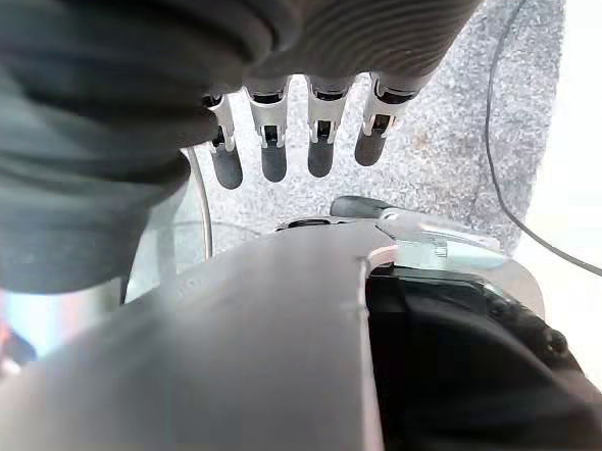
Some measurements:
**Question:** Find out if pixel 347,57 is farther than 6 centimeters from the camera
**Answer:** yep

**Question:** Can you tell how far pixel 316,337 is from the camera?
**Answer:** 6.2 centimeters

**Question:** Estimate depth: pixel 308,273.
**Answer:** 9.0 centimeters

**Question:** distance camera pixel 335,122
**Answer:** 16.1 centimeters

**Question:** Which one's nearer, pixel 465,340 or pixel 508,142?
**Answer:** pixel 465,340

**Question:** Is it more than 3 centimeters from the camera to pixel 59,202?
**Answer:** yep

